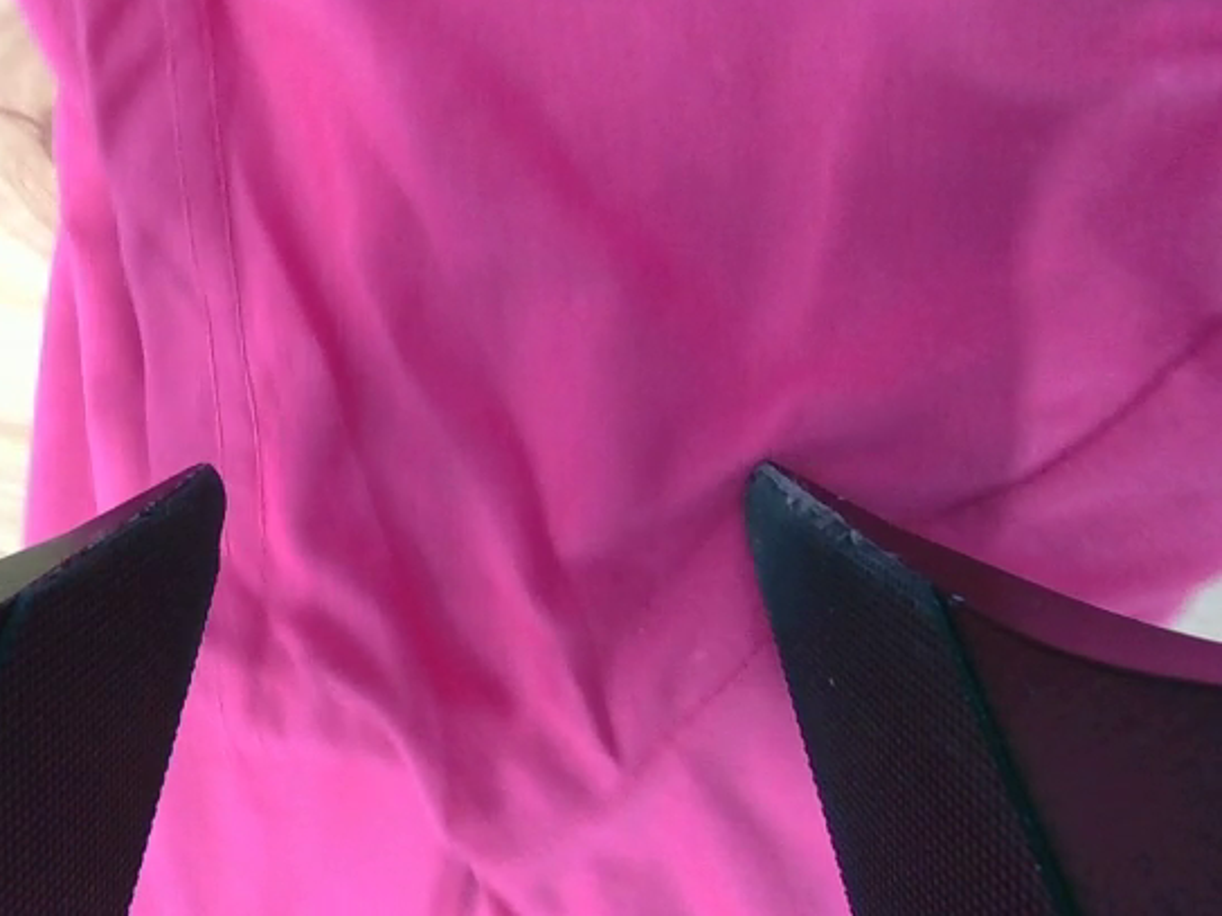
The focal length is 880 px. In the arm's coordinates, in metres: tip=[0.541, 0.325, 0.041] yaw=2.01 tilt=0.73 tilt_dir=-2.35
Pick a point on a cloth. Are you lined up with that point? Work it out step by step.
Cloth: pixel (529, 183)
Where the gripper would land if lowered vertically: (503, 473)
Gap right in the picture ~ 0.005 m
Gap up in the picture ~ 0.052 m
Picture right, in the arm's axes = (cos(yaw), sin(yaw)) = (cos(2.01), sin(2.01)) = (-0.425, 0.905)
Picture up, in the arm's axes = (-sin(yaw), cos(yaw)) = (-0.905, -0.425)
Move = gap right * picture right + gap up * picture up = 0.005 * (-0.425, 0.905) + 0.052 * (-0.905, -0.425) = (-0.049, -0.018) m
New position = tip + move = (0.541, 0.325) + (-0.049, -0.018) = (0.492, 0.307) m
Distance to move = sqrt((-0.049)**2 + (-0.018)**2) = 0.052 m
Lined up (within 0.02 m)? 0.052 >= 0.02, so no
